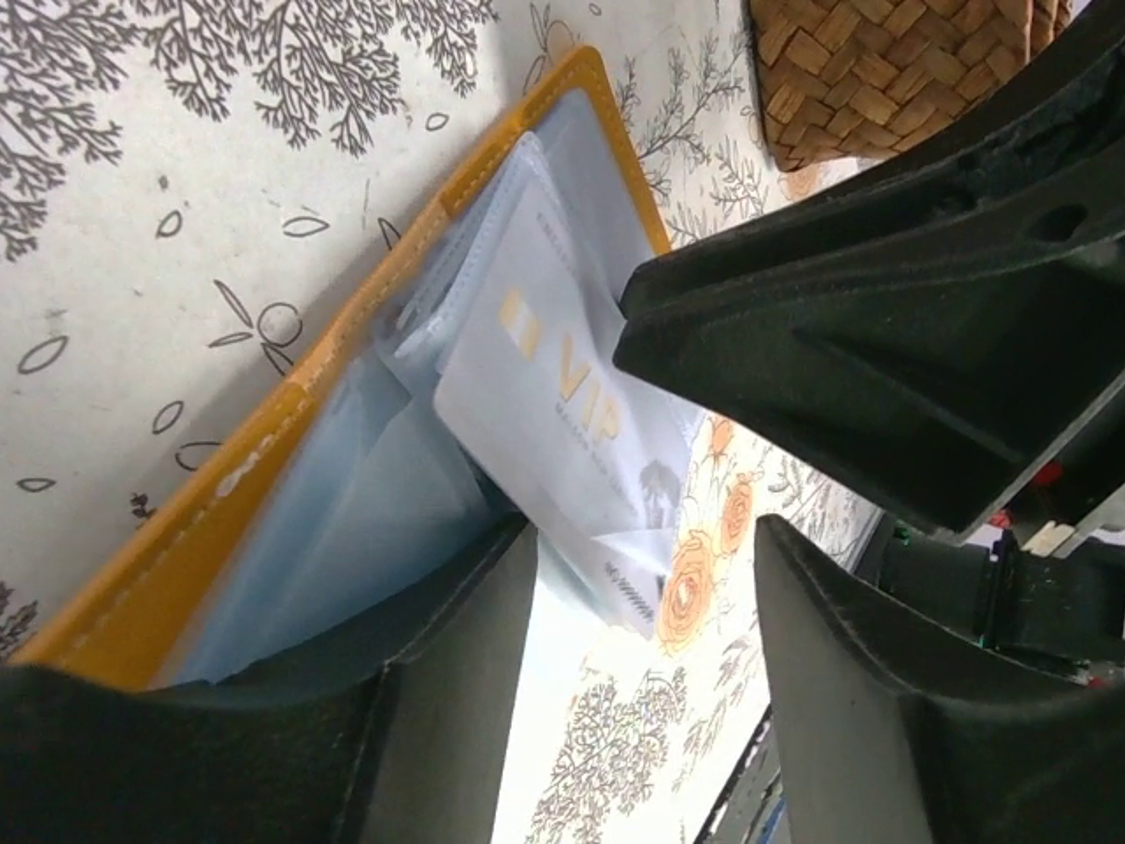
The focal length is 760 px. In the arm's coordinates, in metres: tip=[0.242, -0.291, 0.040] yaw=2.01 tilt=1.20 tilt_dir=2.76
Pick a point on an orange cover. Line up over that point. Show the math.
Orange cover: at (108, 640)
Going straight down, the gripper lands at: (599, 517)
Offset right in the picture ≈ -0.082 m
Offset up in the picture ≈ 0.003 m
Picture right, in the arm's axes = (cos(yaw), sin(yaw)) = (cos(2.01), sin(2.01)) = (-0.425, 0.905)
Picture up, in the arm's axes = (-sin(yaw), cos(yaw)) = (-0.905, -0.425)
Move = offset right × picture right + offset up × picture up = -0.082 × (-0.425, 0.905) + 0.003 × (-0.905, -0.425) = (0.032, -0.075) m
Target = tip + move = (0.242, -0.291) + (0.032, -0.075) = (0.274, -0.366) m
Length of the move = √(0.032² + (-0.075)²) = 0.082 m
Lined up before moving (within 0.02 m)? 0.082 ≥ 0.02, so no
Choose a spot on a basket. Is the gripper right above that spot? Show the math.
Basket: at (874, 65)
Going straight down, the gripper lands at: (599, 517)
Offset right in the picture ≈ 0.113 m
Offset up in the picture ≈ 0.111 m
Picture right, in the arm's axes = (cos(yaw), sin(yaw)) = (cos(2.01), sin(2.01)) = (-0.425, 0.905)
Picture up, in the arm's axes = (-sin(yaw), cos(yaw)) = (-0.905, -0.425)
Move = offset right × picture right + offset up × picture up = 0.113 × (-0.425, 0.905) + 0.111 × (-0.905, -0.425) = (-0.148, 0.055) m
Target = tip + move = (0.242, -0.291) + (-0.148, 0.055) = (0.094, -0.236) m
Length of the move = √((-0.148)² + 0.055²) = 0.158 m
Lined up (within 0.02 m)? 0.158 ≥ 0.02, so no
